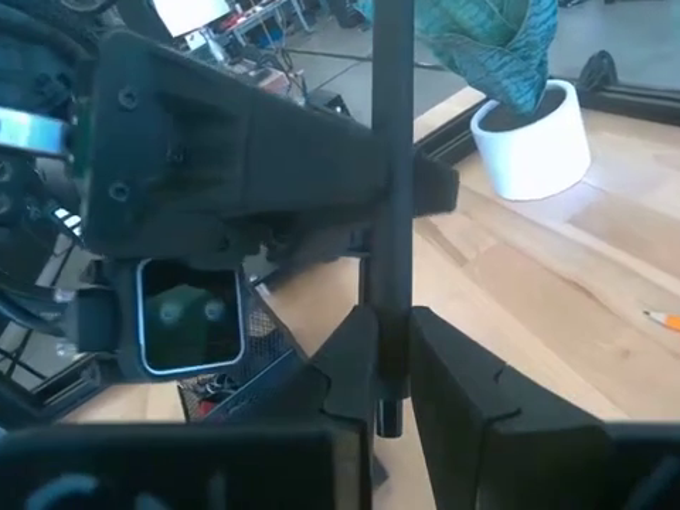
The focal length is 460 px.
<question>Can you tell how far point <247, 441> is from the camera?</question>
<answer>Estimated at 3.5 cm.</answer>
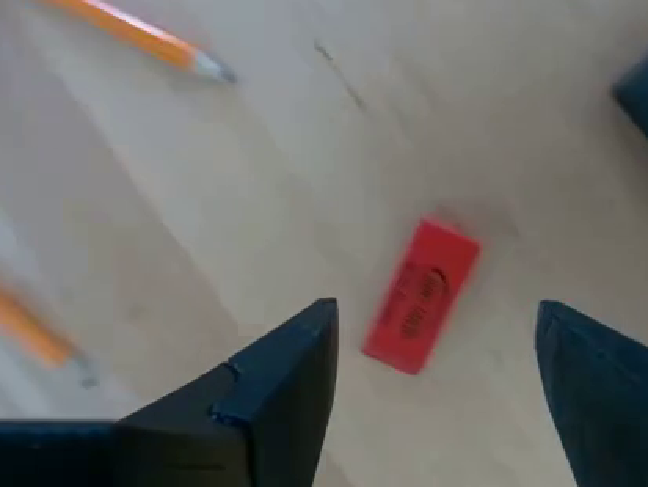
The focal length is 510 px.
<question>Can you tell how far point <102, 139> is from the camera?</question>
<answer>Estimated at 17.4 cm.</answer>
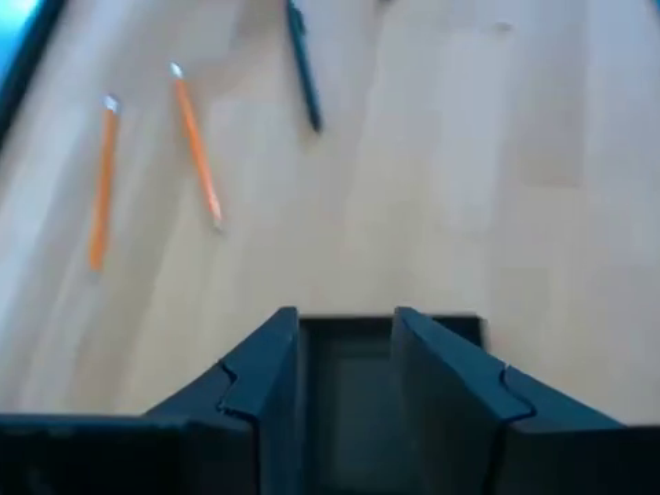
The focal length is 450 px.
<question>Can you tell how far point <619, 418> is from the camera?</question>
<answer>Estimated at 24.1 cm.</answer>
